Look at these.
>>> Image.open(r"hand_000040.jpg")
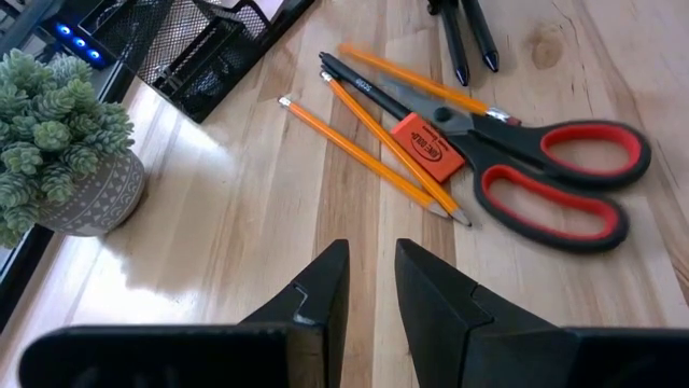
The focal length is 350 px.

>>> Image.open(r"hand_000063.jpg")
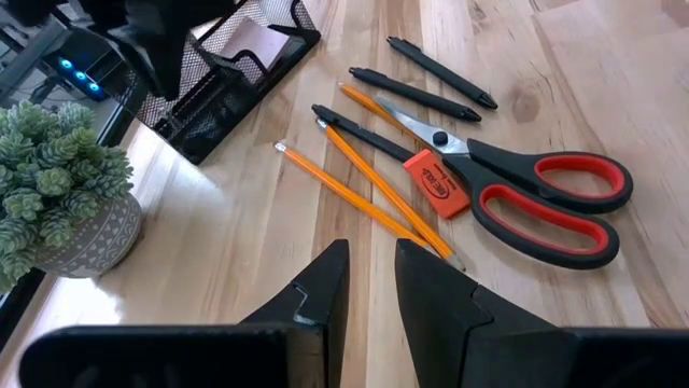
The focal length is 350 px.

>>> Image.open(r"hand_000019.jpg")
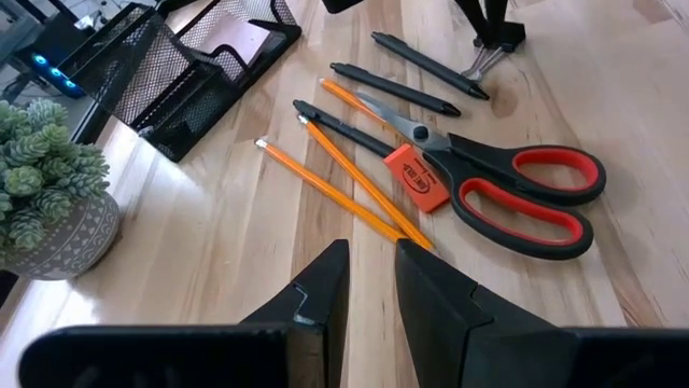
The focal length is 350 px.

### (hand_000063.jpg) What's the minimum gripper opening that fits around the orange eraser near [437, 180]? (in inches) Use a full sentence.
The real-world width of the orange eraser near [437, 180] is close to 0.8in.

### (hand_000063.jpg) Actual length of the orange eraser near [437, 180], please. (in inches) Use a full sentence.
The estimate for the length of the orange eraser near [437, 180] is 2.0in.

